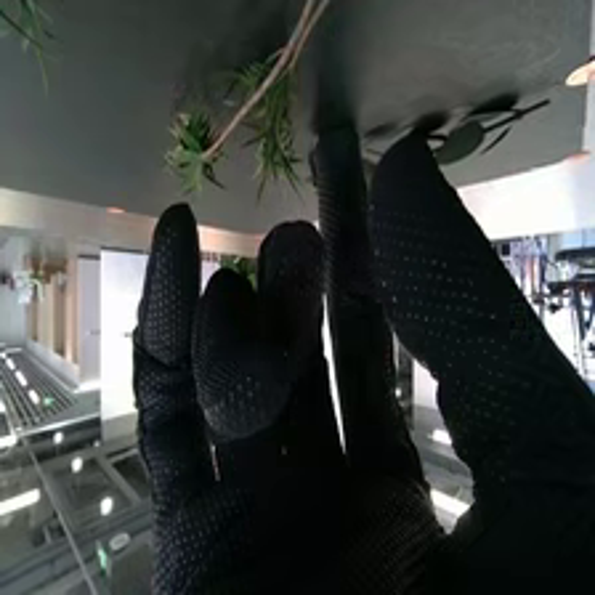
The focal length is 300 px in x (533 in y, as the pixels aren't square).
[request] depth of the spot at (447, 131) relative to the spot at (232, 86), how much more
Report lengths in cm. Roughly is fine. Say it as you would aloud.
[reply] three centimetres
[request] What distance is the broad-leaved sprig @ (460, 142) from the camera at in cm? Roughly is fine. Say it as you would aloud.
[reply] fourteen centimetres
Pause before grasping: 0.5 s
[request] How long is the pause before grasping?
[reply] 0.5 s
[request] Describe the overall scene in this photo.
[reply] A black, dotted robotic or gloved hand reaches up toward a dark grey surface with sprigs of green leaves on it. The view appears upside down, with a bright indoor room and ceiling lights visible behind the hand.
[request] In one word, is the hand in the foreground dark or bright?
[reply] Dark
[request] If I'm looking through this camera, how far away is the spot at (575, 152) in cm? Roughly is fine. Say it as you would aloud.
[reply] seventeen centimetres
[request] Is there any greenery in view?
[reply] Yes, there is.
